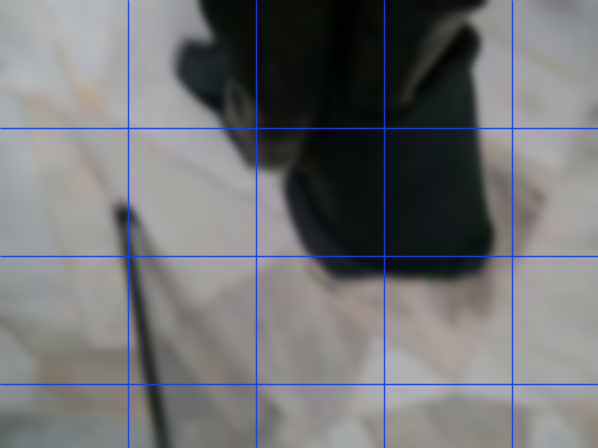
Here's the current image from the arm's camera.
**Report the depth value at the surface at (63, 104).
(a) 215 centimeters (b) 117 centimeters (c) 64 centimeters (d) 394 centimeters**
c

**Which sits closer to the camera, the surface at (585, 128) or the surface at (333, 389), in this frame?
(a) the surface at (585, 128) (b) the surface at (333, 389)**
a

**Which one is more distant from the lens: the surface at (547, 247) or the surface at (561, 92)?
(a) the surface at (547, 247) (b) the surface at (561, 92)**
a

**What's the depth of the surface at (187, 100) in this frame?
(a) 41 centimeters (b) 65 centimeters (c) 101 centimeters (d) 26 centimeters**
b

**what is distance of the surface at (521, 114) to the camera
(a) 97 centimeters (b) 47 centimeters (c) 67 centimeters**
c

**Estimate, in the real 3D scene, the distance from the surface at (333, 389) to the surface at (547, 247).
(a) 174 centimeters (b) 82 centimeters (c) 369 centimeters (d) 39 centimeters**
d

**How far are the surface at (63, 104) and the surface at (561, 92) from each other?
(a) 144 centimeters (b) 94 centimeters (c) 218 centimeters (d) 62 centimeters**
d

